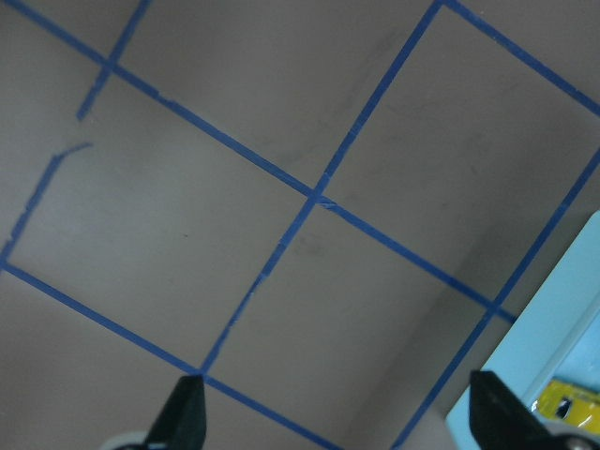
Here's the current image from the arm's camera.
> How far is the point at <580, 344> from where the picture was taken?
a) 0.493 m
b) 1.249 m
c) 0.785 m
a
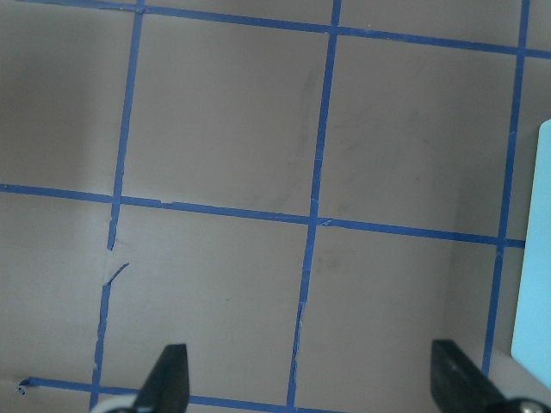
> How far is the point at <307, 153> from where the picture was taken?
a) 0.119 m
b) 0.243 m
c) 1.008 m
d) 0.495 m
d
